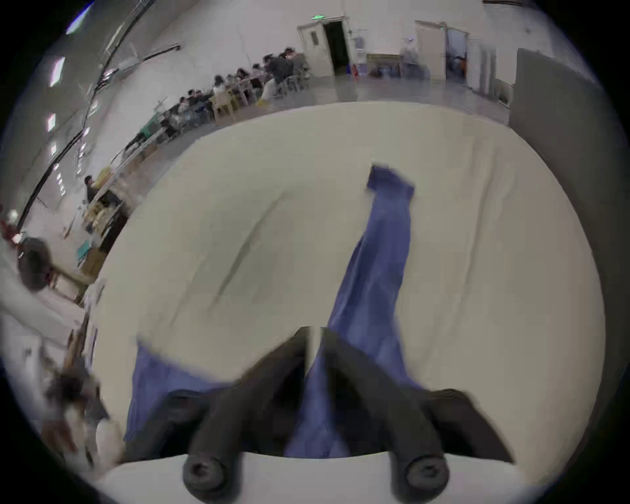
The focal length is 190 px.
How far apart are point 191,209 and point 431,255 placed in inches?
23.81

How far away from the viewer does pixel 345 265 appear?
272 mm

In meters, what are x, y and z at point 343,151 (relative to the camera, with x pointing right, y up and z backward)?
(0.075, 0.268, -0.448)

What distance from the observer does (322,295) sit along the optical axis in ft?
0.840

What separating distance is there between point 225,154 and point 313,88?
5.175m

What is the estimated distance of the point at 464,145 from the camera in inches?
15.30

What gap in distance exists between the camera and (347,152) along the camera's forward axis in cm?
44.2

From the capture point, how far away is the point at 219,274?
31.4 cm

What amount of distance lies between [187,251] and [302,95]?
4676 millimetres

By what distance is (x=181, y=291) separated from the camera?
0.313 metres

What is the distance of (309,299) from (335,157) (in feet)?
1.194

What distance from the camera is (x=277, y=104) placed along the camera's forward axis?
3227 millimetres

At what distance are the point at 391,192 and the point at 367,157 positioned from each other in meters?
0.164

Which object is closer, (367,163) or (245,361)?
(245,361)

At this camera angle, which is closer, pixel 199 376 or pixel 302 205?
pixel 199 376

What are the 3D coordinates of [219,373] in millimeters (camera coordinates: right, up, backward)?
(-144, -182, -217)

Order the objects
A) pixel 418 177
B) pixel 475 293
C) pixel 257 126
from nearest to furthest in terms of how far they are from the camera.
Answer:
pixel 475 293 < pixel 418 177 < pixel 257 126

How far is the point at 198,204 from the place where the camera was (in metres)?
0.474

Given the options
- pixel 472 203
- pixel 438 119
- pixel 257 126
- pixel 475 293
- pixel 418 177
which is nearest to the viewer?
pixel 475 293

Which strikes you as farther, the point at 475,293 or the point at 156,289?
the point at 156,289

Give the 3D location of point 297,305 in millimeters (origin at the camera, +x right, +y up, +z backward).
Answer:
(-25, -74, -255)

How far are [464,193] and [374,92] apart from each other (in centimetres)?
403.6

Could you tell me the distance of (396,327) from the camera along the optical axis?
0.205 meters
